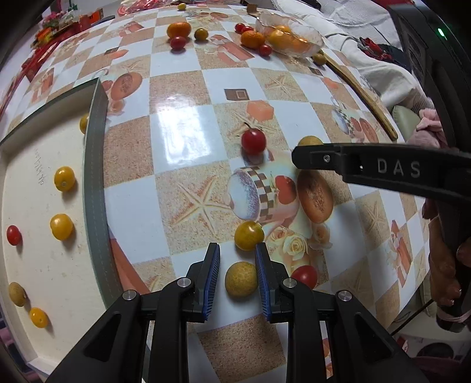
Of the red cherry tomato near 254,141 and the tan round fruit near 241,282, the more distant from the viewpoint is the red cherry tomato.
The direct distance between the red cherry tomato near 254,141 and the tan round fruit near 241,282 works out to 108 millimeters.
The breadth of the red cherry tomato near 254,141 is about 21 millimeters.
